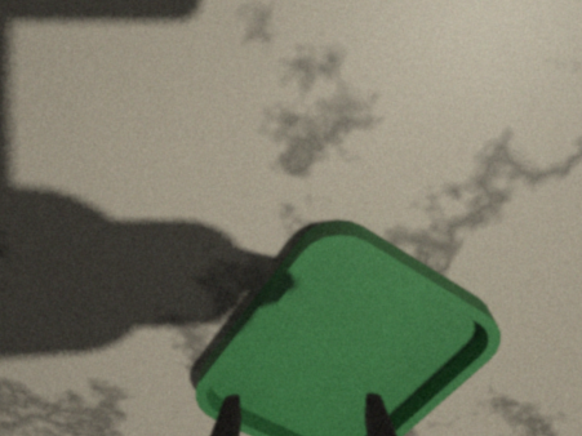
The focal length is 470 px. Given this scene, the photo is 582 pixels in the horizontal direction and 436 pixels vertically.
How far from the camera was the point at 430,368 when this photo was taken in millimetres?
180

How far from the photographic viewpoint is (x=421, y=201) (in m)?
0.151

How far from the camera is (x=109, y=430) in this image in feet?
0.675

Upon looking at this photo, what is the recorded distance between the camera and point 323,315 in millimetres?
170

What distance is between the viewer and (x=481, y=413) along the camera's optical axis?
0.195 metres

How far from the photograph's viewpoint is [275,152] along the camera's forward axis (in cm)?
14.5

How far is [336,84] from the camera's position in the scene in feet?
0.442

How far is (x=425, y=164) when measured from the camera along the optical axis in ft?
0.476

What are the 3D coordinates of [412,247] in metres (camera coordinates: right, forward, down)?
(0.042, 0.159, 0.010)
